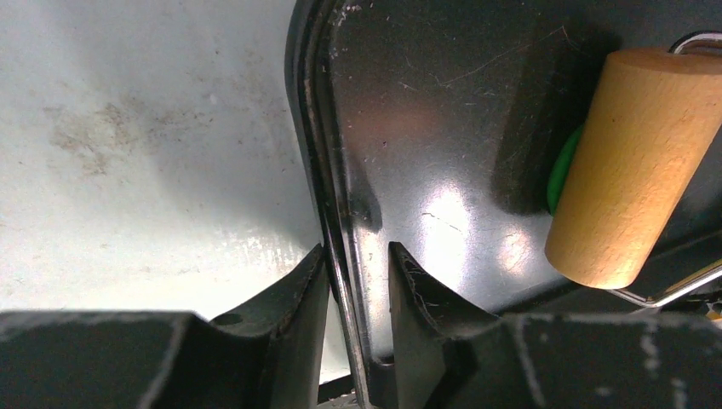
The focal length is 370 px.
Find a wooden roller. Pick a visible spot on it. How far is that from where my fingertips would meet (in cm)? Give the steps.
Where the fingertips would meet: at (357, 249), depth ≈ 14.9 cm
Wooden roller: at (653, 123), depth ≈ 12.3 cm
Forward = object depth − fingertip depth = 12.3 − 14.9 = -2.6 cm
Right of the fingertips ≈ 10.1 cm
Down from the fingertips ≈ -4.5 cm
Total distance = √(forward² + right² + down²) = √((-2.6)² + 10.1² + (-4.5)²) = 11.4 cm
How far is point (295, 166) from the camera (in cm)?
12.5
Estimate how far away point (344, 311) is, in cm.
16.2
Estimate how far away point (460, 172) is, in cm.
15.4
